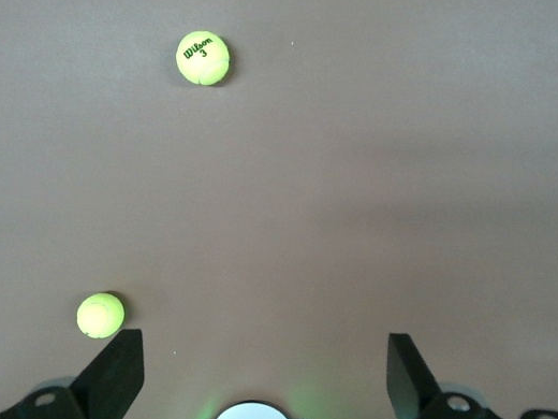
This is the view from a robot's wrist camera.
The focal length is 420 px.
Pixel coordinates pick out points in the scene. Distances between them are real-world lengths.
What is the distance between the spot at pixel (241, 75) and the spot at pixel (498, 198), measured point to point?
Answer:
17.1 in
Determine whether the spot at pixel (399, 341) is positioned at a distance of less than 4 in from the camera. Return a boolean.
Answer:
false
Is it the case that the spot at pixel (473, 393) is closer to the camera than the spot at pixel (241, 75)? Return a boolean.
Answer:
false
